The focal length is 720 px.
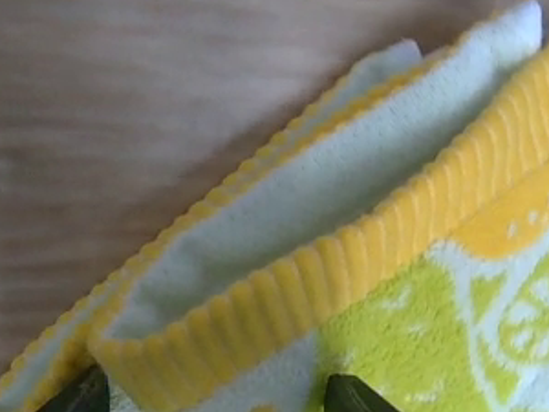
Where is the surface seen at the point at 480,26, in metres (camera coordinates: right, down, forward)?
(0.042, -0.036, 0.155)

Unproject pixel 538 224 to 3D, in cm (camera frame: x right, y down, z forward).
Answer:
(5.9, 0.4, 16.4)

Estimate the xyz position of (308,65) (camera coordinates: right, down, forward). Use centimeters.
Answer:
(0.6, -2.7, 14.7)

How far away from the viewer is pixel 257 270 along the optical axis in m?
0.14

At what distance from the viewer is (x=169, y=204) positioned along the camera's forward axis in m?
0.14

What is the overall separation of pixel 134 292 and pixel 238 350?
0.076 feet

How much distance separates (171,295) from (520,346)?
0.09 m

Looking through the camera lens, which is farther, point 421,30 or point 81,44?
point 421,30

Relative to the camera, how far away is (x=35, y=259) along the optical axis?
0.445 feet

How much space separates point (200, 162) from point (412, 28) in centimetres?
5.2

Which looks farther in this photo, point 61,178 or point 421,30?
point 421,30

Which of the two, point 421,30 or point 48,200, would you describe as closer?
point 48,200

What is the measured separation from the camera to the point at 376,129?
0.485ft

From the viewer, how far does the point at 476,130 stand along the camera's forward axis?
0.15 metres

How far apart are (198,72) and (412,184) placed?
0.157 feet

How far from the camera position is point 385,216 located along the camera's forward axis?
0.14 m

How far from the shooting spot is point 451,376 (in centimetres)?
16.9

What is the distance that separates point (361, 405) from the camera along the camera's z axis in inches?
4.64

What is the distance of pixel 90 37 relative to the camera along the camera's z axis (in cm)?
13.0

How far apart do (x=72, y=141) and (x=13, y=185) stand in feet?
0.04

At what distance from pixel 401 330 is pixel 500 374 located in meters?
0.03
